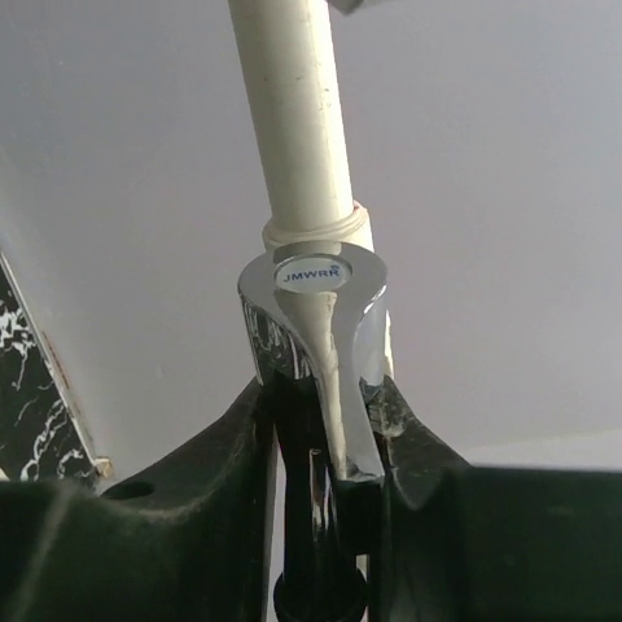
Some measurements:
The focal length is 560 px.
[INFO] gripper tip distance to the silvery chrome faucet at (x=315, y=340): 4 cm
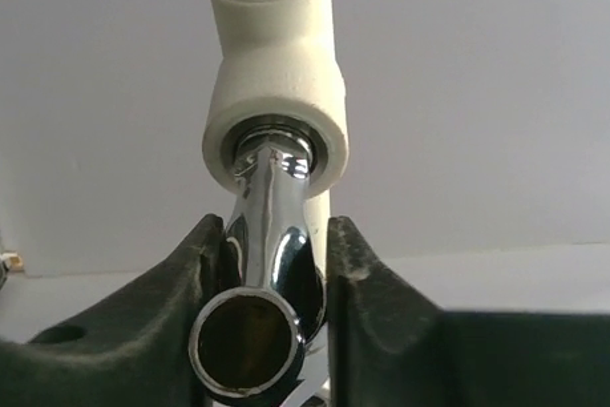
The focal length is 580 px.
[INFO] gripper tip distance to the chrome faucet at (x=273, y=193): 2 cm
